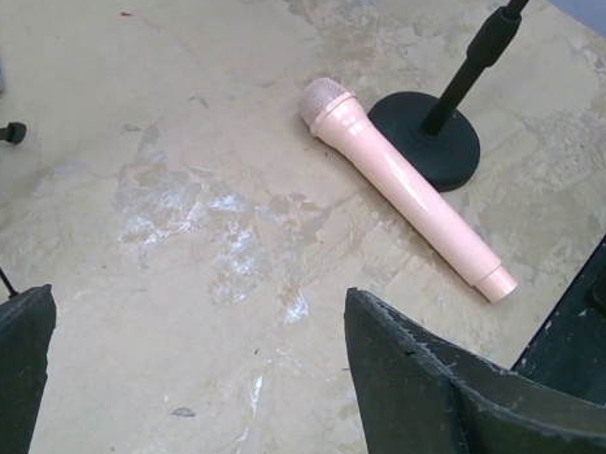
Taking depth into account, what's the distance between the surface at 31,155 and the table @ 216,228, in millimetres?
Around 160 mm.
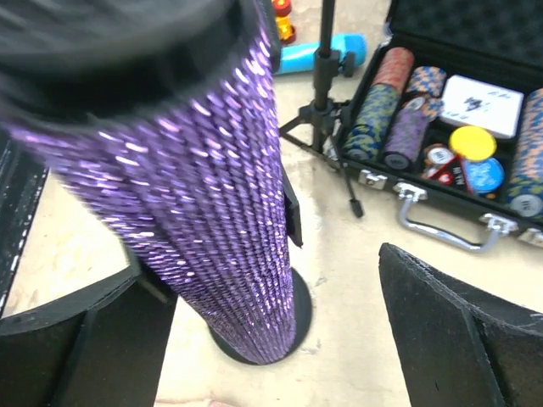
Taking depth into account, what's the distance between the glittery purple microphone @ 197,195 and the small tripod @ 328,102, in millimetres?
Around 328 mm.
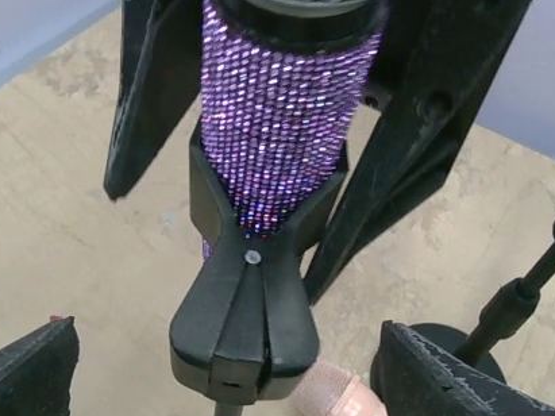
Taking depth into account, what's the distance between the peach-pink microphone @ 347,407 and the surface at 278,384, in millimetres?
Around 282 mm.
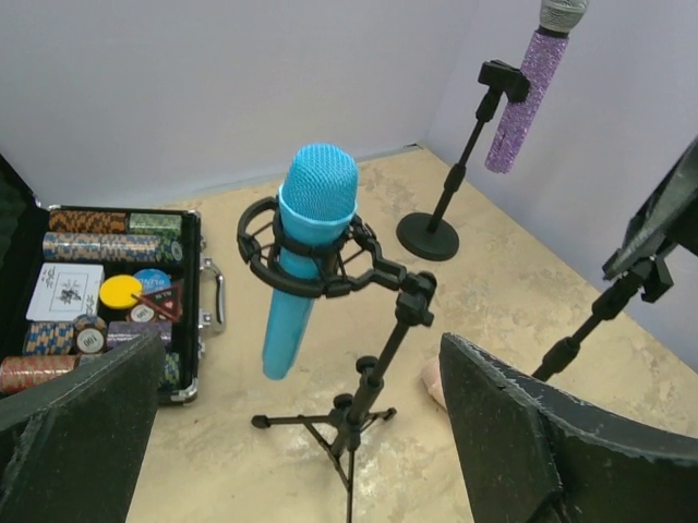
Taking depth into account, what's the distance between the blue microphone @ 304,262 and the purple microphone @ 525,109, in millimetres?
Around 440 mm.
